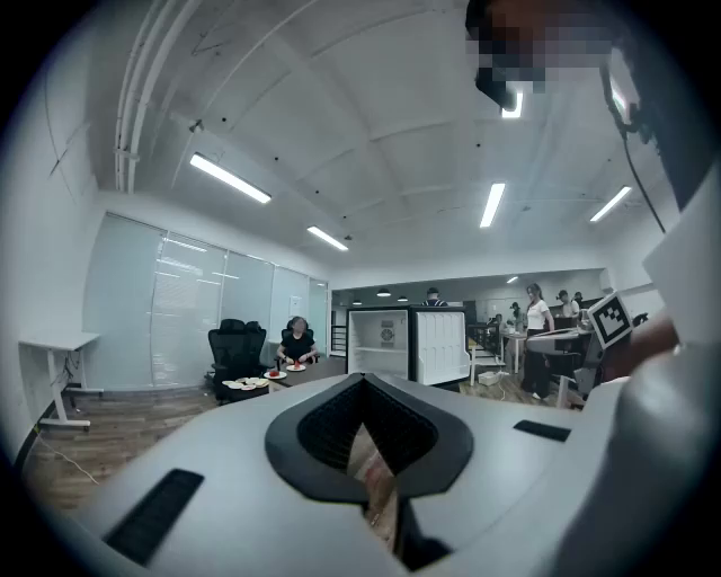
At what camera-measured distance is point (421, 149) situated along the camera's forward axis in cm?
219.4

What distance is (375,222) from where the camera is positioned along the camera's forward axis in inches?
173.28

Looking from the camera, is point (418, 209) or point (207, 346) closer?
point (207, 346)

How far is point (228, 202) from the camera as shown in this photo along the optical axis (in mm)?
2651

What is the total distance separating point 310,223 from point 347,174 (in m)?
1.70

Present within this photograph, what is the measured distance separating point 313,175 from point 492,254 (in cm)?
428.8

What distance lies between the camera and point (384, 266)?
468.4 centimetres

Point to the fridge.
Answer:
(407, 347)

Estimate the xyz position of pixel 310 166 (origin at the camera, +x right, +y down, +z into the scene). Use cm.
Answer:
(-89.7, -225.2, 260.9)

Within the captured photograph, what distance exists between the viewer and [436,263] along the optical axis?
159.01 inches

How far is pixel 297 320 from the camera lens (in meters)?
2.45

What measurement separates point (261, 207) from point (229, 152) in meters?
1.55

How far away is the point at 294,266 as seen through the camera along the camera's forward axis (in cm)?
421.2

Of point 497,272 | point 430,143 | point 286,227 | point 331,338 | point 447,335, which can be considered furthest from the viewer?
point 331,338

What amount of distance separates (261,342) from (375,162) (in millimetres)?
3439

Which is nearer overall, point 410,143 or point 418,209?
point 410,143

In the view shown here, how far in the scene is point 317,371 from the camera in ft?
4.12

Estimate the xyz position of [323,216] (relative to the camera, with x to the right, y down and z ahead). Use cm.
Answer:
(-86.9, -177.4, 385.4)
